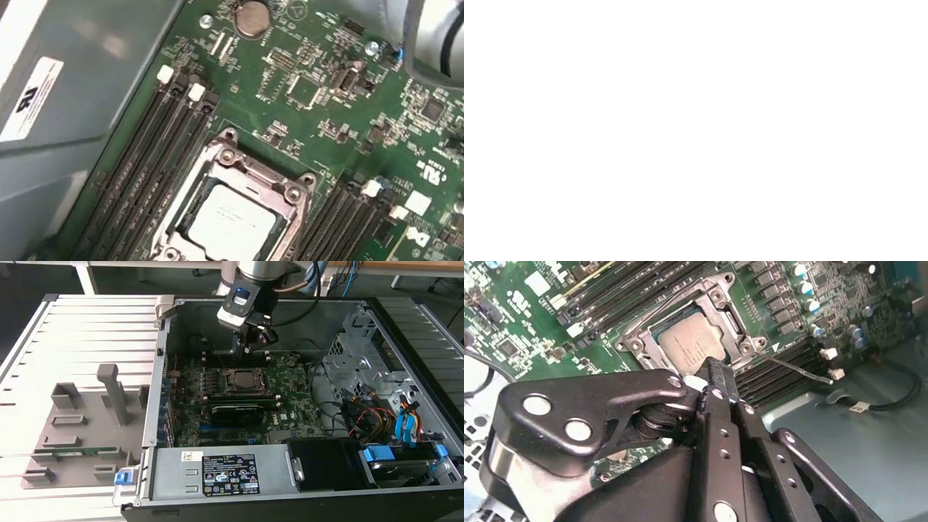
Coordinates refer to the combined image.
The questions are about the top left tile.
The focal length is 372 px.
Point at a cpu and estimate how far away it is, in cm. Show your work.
Position in the image: (232, 222)
Endpoints: (197, 211), (261, 246)
Apparent span = √((261 - 197)² + (246 - 211)²) = 73 px
True span ≈ 4.4 cm
Distance = focal length · true span / apparent span = 372 · 4.4 / 73 = 22.4 cm
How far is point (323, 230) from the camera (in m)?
0.230
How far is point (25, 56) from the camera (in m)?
0.105
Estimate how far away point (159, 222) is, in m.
0.234
